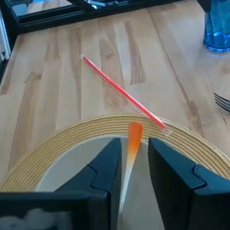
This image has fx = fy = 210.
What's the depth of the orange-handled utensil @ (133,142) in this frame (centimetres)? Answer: Roughly 24.7 centimetres.
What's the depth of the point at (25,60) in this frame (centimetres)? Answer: Roughly 50.9 centimetres.
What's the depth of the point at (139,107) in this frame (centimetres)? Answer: Roughly 35.8 centimetres.
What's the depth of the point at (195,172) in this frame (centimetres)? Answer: Roughly 6.8 centimetres.
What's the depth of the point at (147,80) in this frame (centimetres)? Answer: Roughly 40.1 centimetres.
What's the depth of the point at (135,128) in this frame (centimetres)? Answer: Roughly 24.7 centimetres.
